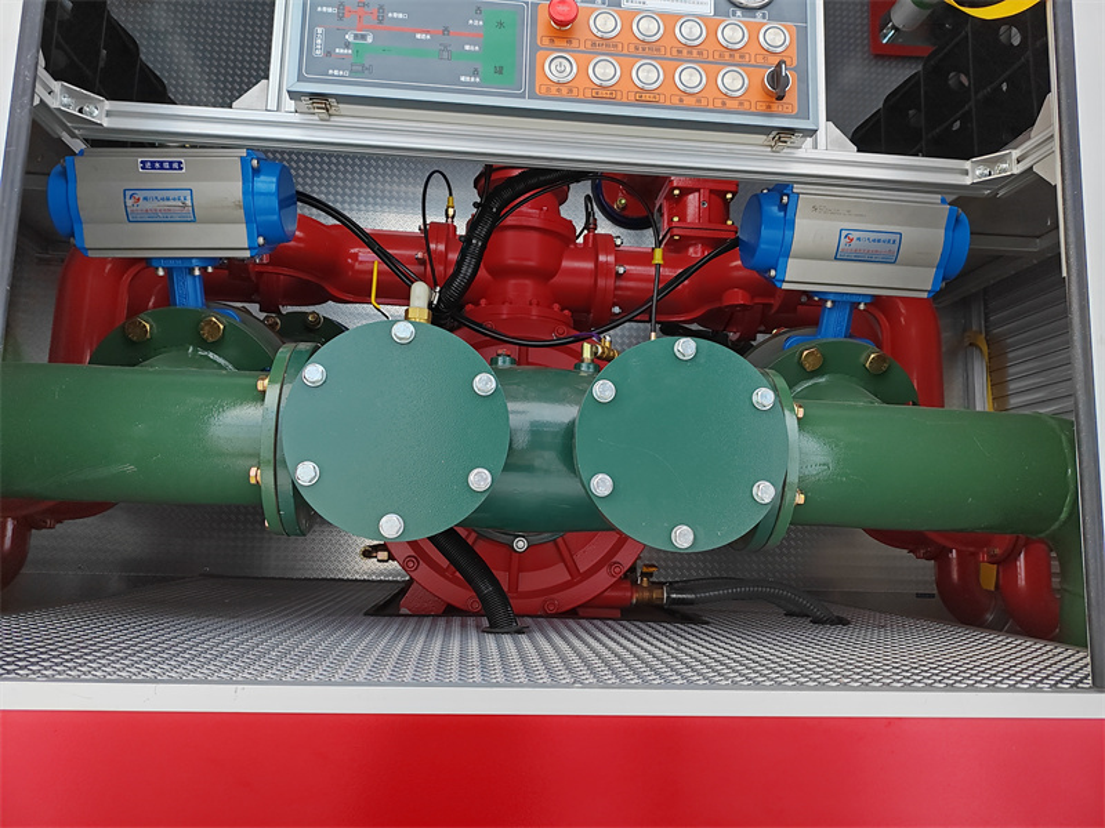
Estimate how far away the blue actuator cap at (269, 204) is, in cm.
126.6
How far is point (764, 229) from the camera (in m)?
1.333
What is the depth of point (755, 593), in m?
1.431
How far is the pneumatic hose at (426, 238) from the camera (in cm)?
141.1
